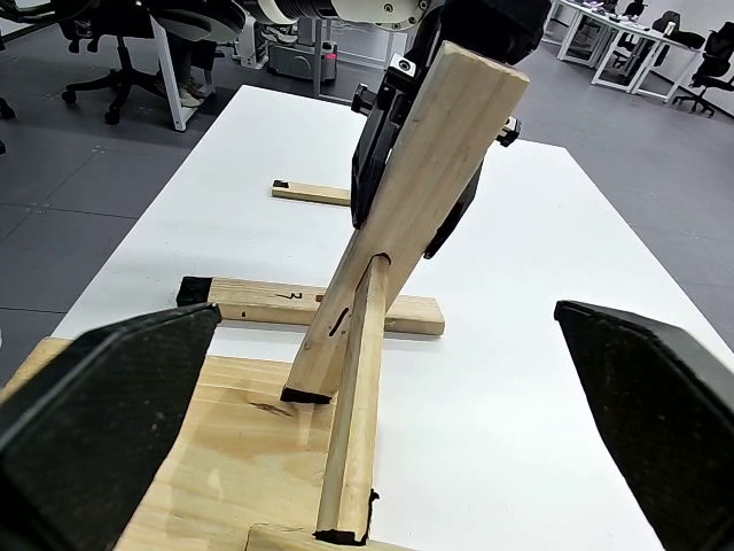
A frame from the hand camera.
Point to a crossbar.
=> <354, 401>
